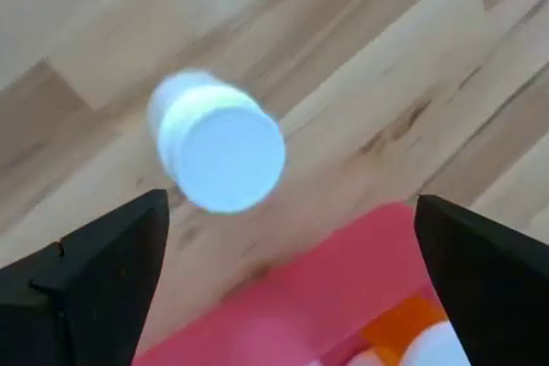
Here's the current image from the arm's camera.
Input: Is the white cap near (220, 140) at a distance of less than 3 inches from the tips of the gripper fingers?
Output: yes
